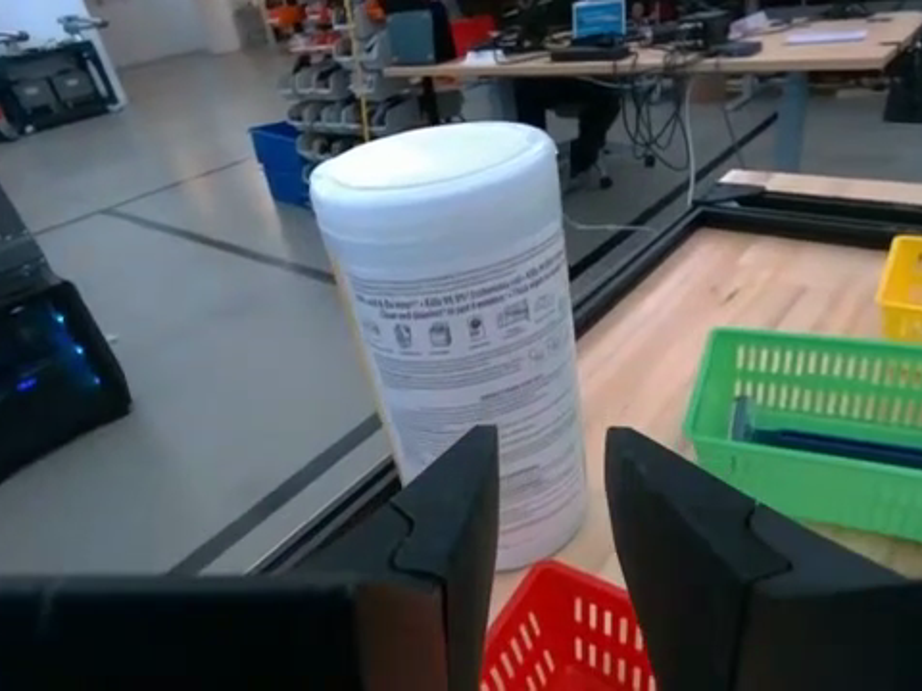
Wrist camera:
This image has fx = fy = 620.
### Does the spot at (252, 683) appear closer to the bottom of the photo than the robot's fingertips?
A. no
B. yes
B

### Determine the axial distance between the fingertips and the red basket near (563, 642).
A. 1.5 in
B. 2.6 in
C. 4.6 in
C

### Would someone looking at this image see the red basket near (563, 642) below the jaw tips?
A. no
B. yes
B

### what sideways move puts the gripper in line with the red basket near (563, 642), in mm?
18 mm right.

